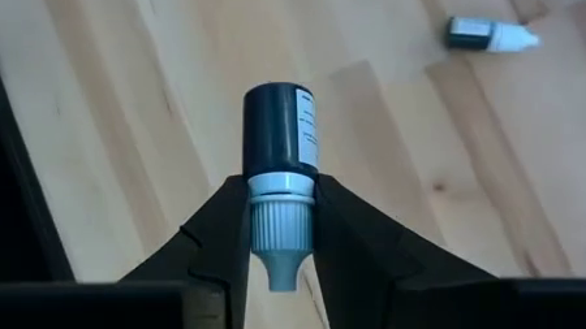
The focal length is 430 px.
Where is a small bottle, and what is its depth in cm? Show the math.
Pixel: (474, 33)
Edge pixels: (447, 31), (539, 40)
Apparent span = √((539 - 447)² + (40 - 31)²) = 92 px
Actual span ≈ 5.0 cm
Distance = focal length × actual span / apparent span = 430 × 5.0 / 92 = 23.4 cm
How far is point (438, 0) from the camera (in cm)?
25.8
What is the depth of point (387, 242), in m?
0.069
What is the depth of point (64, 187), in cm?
34.0
